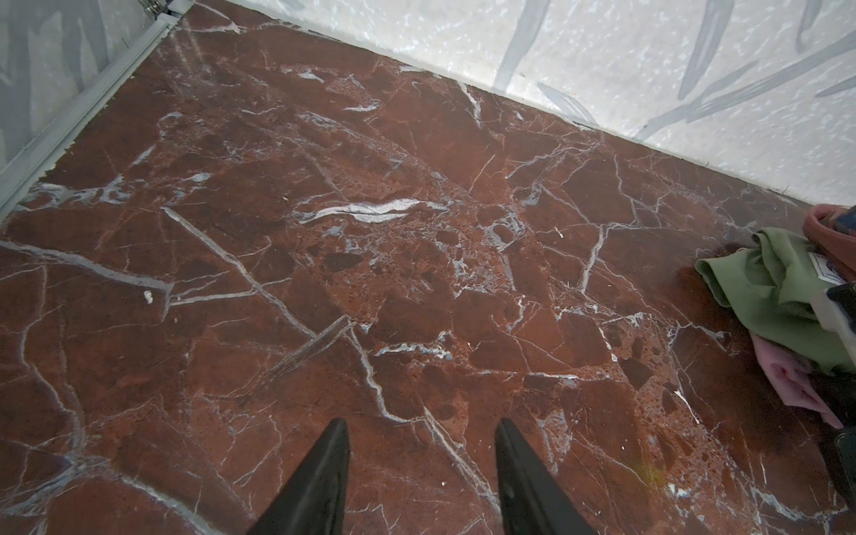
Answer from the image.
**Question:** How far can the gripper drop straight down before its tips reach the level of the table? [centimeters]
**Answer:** 11.3

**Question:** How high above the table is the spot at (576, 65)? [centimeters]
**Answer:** 3.5

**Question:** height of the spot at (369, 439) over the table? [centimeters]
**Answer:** 0.0

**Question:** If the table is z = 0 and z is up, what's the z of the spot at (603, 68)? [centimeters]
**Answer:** 4.1

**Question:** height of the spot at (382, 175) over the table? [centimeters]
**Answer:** 0.0

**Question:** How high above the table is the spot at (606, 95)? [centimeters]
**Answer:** 1.7

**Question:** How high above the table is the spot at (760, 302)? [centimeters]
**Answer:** 2.9

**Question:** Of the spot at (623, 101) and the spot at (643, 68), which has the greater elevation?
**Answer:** spot at (643, 68)

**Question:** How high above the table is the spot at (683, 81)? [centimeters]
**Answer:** 5.6

